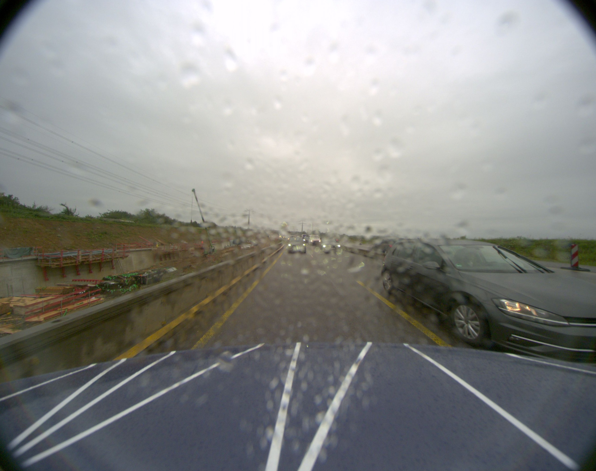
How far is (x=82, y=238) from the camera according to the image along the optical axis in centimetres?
3730

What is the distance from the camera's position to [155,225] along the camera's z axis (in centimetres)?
6280

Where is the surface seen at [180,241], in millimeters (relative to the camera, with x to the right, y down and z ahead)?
(-36392, 1038, 64183)

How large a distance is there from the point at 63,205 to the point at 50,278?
106 ft

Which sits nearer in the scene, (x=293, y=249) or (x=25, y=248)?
(x=293, y=249)

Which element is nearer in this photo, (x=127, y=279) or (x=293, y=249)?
(x=293, y=249)

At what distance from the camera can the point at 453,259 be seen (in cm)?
487

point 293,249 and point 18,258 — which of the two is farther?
point 18,258

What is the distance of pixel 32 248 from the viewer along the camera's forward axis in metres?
25.5

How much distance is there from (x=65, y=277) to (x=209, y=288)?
128ft

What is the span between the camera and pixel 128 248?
3959cm

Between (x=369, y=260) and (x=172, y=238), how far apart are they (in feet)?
212

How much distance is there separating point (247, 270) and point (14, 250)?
112 ft

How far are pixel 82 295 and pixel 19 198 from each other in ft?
193

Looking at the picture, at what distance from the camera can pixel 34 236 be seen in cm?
3107

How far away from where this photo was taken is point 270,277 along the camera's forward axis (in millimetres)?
8638

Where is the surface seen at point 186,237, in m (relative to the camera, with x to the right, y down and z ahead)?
(-37.51, -0.02, 69.52)

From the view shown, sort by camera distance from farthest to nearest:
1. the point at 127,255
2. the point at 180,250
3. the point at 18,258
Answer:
1. the point at 180,250
2. the point at 127,255
3. the point at 18,258

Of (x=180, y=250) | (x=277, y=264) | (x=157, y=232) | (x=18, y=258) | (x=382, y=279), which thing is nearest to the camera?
(x=382, y=279)

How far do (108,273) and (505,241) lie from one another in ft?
184

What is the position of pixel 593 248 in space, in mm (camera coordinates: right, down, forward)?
(21758, 750, 15472)

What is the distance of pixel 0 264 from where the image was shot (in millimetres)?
23206

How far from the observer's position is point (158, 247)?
4607 centimetres
